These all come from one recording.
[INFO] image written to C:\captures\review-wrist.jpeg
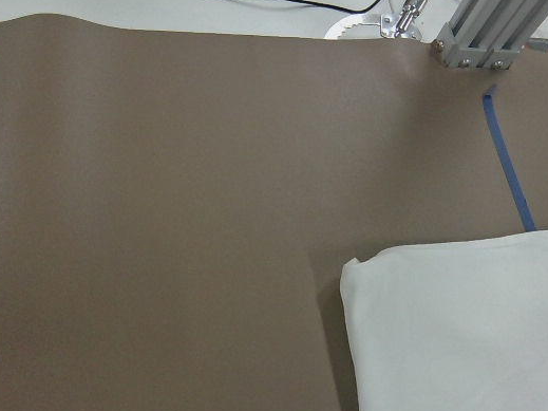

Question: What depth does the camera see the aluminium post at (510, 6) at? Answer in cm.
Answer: 37.1

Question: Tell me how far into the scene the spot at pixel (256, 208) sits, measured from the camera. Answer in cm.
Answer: 33.7

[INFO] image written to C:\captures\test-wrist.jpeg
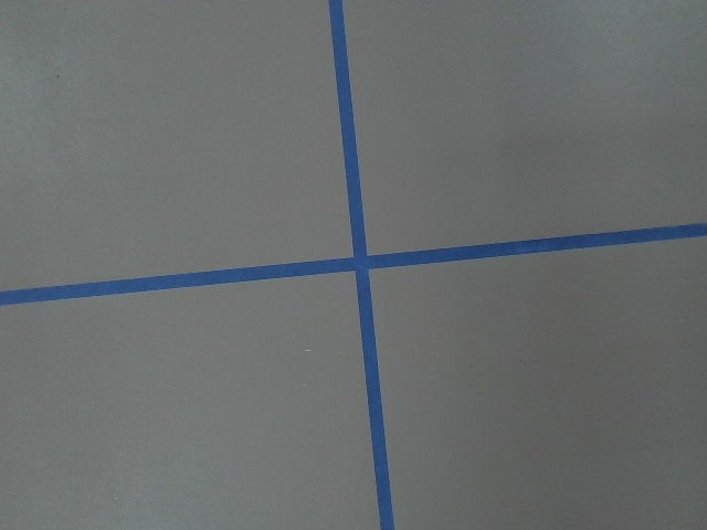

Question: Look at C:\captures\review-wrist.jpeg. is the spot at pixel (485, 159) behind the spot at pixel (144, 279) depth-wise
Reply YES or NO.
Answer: YES

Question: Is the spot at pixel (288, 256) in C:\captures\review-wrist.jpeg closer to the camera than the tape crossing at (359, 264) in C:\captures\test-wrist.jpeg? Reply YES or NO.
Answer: YES

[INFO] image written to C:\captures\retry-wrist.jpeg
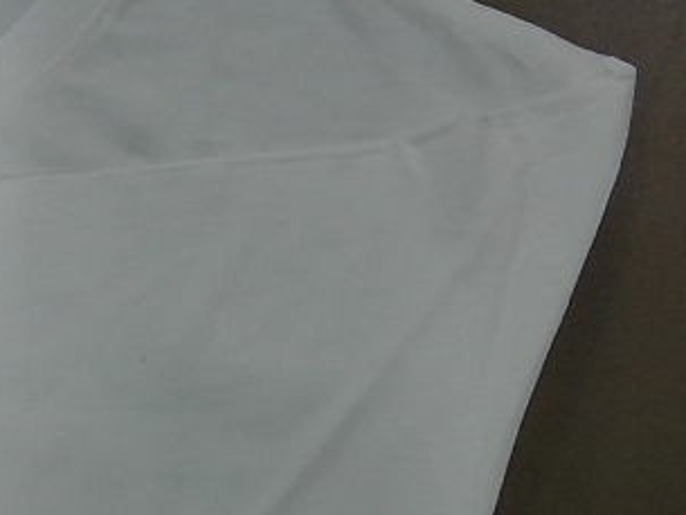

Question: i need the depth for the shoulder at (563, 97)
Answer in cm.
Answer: 35.8

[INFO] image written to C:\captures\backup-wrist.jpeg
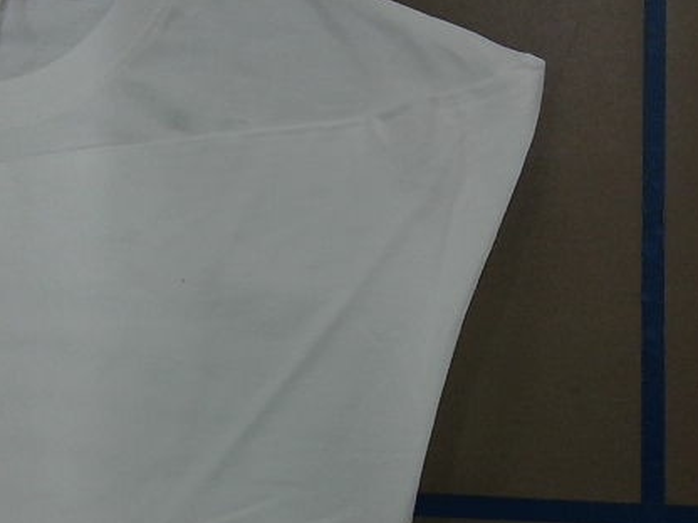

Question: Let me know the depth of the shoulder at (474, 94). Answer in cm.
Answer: 35.8

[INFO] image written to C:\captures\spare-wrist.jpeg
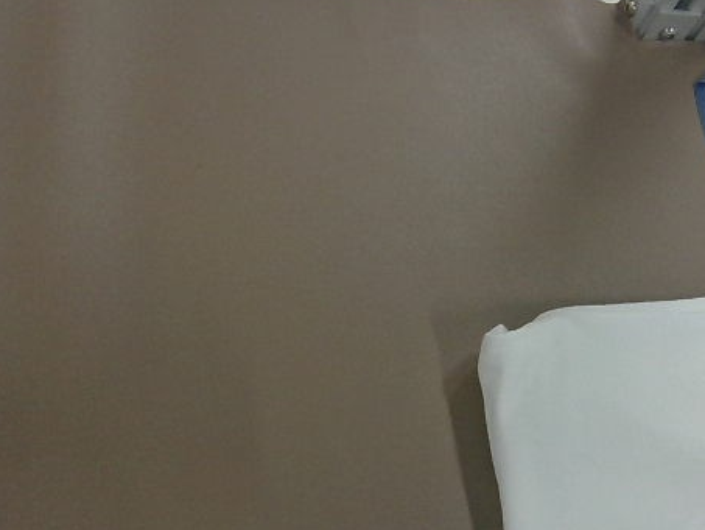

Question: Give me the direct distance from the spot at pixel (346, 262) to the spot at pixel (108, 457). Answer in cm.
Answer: 12.5

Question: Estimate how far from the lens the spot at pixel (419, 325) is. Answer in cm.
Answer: 31.9

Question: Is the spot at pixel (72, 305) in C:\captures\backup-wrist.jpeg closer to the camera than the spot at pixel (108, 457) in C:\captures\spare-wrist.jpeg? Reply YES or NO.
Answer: NO

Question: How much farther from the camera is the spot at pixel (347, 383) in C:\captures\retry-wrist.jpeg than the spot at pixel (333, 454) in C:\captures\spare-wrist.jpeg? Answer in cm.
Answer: 6.1

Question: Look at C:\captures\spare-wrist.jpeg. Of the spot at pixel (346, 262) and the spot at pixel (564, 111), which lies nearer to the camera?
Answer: spot at pixel (346, 262)

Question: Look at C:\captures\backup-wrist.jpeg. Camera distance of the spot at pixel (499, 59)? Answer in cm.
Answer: 35.9

